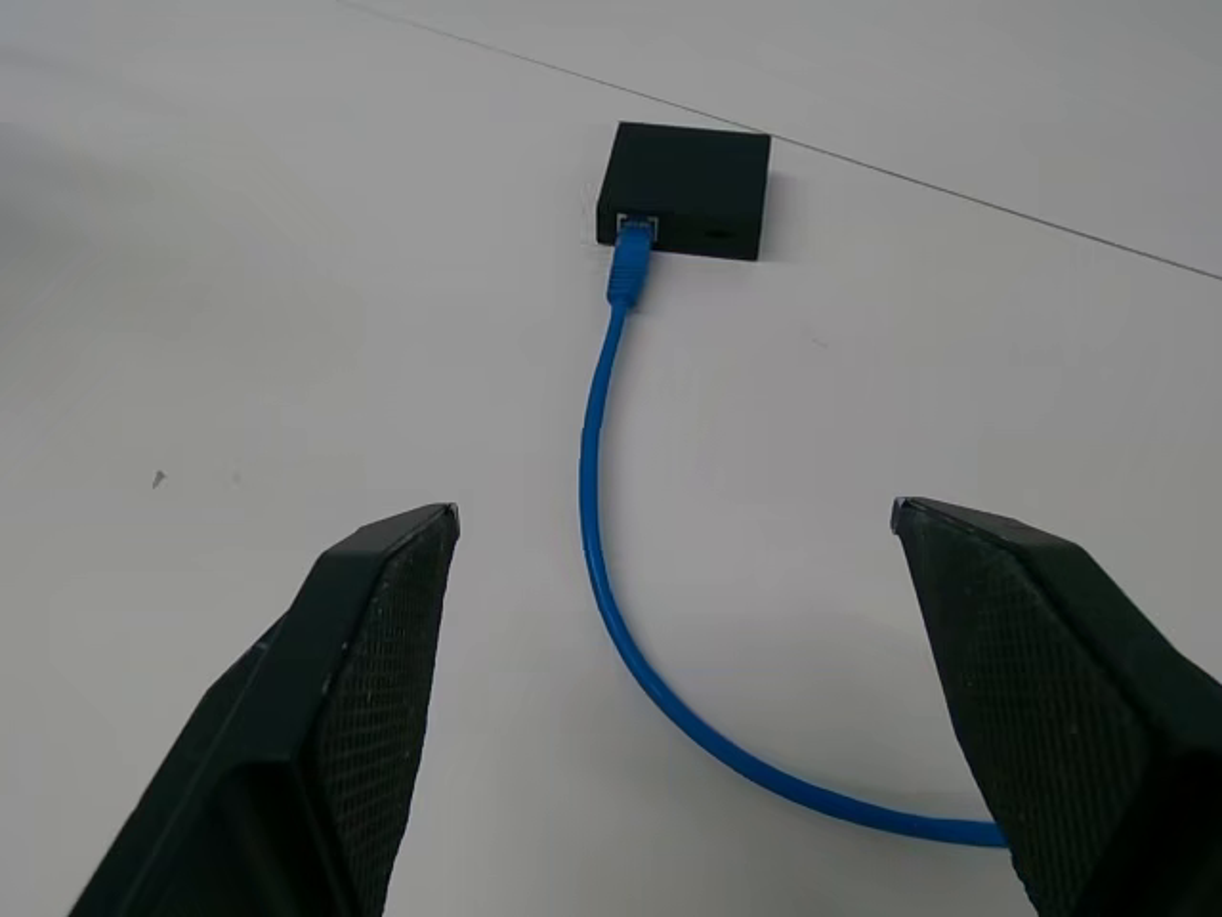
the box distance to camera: 0.268 m
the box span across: 0.057 m
